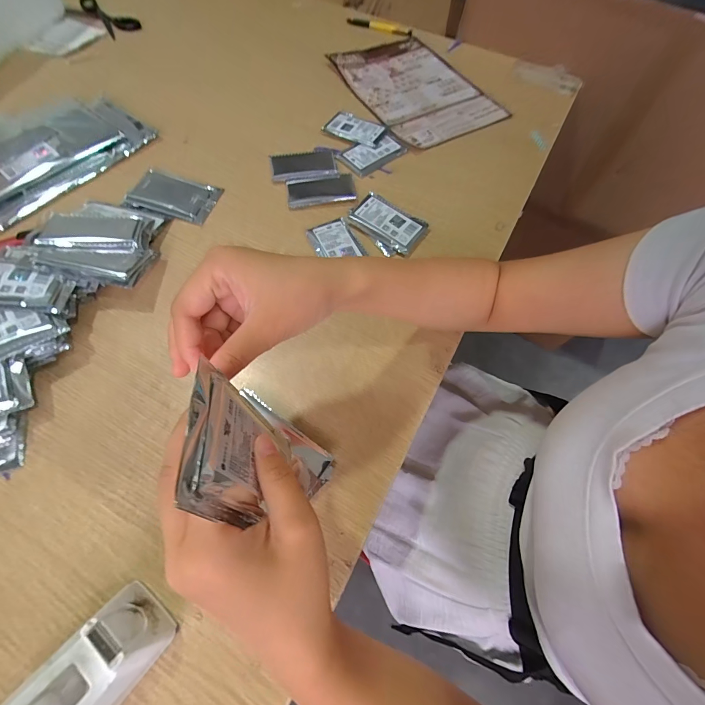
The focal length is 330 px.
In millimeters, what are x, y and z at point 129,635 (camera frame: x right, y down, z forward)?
(-153, 194, 224)

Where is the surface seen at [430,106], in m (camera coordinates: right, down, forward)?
(0.133, -0.422, 0.561)

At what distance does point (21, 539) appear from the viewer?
283mm

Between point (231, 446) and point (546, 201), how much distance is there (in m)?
0.890

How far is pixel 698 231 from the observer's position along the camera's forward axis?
0.192 m

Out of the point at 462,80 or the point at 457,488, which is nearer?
the point at 457,488

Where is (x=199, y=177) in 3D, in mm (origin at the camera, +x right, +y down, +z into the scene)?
(-230, -261, 489)

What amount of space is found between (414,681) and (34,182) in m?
0.691

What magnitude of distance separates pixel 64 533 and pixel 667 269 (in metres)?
0.500

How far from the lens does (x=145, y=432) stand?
324 millimetres

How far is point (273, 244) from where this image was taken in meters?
0.439

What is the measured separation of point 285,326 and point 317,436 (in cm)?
16.8

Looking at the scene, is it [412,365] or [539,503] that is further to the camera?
[412,365]

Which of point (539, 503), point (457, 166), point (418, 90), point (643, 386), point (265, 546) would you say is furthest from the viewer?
point (418, 90)

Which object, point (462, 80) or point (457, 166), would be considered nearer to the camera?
point (457, 166)

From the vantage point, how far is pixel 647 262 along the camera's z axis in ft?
0.688

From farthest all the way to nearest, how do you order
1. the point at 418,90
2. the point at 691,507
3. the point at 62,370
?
1. the point at 418,90
2. the point at 62,370
3. the point at 691,507

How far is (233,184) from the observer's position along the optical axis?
18.90 inches

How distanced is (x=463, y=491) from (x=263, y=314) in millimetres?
314

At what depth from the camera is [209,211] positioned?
0.448 metres

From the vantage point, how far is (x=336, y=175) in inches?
19.05

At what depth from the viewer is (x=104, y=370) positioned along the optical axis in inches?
13.77

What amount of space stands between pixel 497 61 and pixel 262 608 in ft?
3.107
